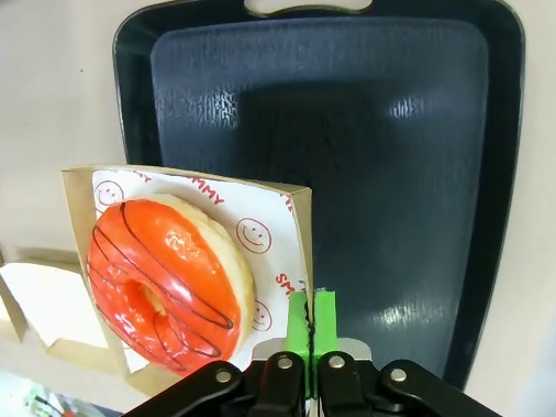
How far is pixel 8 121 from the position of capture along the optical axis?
0.34m

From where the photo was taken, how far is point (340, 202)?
0.30 m

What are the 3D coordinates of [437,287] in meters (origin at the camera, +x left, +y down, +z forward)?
(-0.135, 0.068, 0.317)

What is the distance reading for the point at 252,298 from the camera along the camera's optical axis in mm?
171

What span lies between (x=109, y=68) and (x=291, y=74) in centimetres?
15.6

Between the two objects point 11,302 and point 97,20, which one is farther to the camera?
point 11,302

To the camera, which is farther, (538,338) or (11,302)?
(11,302)

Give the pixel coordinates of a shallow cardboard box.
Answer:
(304, 237)

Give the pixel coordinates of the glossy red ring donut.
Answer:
[199,266]

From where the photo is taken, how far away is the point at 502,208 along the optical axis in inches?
10.05

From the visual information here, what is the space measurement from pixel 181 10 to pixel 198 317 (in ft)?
0.67

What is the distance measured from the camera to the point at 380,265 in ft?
1.04

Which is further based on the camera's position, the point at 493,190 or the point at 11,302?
the point at 11,302

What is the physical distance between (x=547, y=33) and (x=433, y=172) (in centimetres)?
14.0

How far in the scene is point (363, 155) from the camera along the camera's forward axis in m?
0.28

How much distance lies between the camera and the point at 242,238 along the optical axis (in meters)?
0.17

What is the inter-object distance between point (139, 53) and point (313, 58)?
0.434ft

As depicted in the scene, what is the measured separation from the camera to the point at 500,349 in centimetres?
33.6

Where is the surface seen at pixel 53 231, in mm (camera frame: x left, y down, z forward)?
(245, 25, 388)
